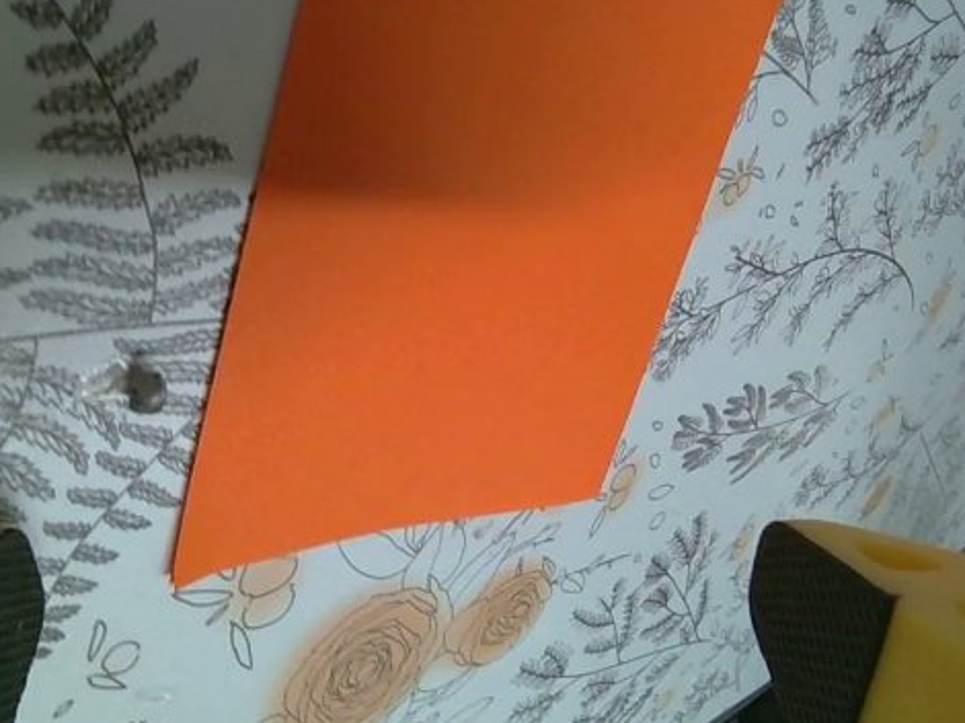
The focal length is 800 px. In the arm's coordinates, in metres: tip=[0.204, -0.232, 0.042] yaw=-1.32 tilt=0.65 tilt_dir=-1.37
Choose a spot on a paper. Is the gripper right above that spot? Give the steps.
Paper: at (536, 144)
Going straight down, the gripper lands at: (266, 433)
Offset right in the picture ≈ 0.050 m
Offset up in the picture ≈ 0.033 m
Picture right, in the arm's axes = (cos(yaw), sin(yaw)) = (cos(-1.32), sin(-1.32)) = (0.248, -0.969)
Picture up, in the arm's axes = (-sin(yaw), cos(yaw)) = (0.969, 0.248)
Move = offset right × picture right + offset up × picture up = 0.050 × (0.248, -0.969) + 0.033 × (0.969, 0.248) = (0.044, -0.040) m
New position = tip + move = (0.204, -0.232) + (0.044, -0.040) = (0.248, -0.272) m
Length of the move = √(0.044² + (-0.040)²) = 0.059 m
Lined up (within 0.02 m)? 0.059 ≥ 0.02, so no
